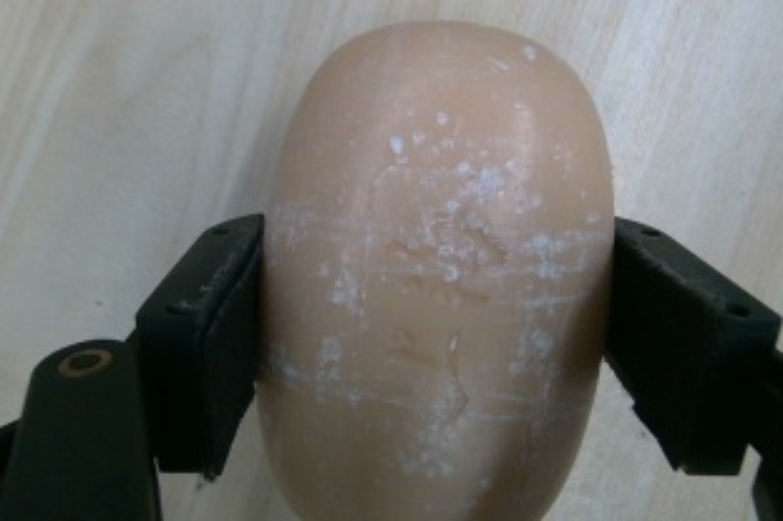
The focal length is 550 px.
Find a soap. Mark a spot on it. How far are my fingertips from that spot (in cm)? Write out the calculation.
Where the fingertips would meet: pixel (426, 255), depth ≈ 11.4 cm
Soap: pixel (441, 210), depth ≈ 7.3 cm
Ahead = object depth − fingertip depth = 7.3 − 11.4 = -4.1 cm
Right of the fingertips ≈ -0.1 cm
Down from the fingertips ≈ -0.9 cm
Straight-line distance = √(ahead² + right² + down²) = √((-4.1)² + (-0.1)² + (-0.9)²) = 4.2 cm
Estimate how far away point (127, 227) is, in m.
0.124
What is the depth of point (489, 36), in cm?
8.2
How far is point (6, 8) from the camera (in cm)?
12.3
